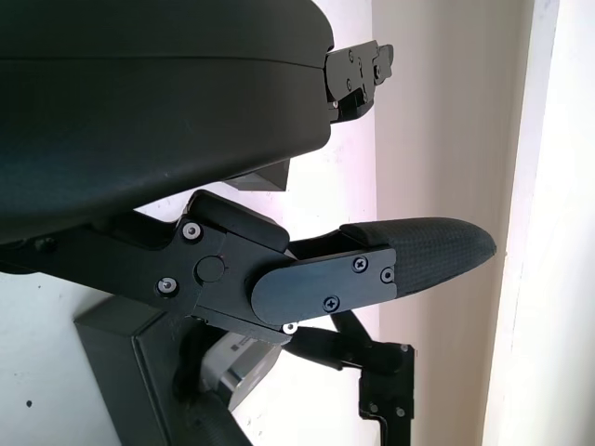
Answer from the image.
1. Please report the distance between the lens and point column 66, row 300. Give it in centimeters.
About 13.3 cm.
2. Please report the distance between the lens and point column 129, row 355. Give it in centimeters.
About 12.5 cm.
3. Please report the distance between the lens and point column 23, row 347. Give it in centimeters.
About 12.2 cm.
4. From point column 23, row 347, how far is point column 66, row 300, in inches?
That's roughly 0.7 in.
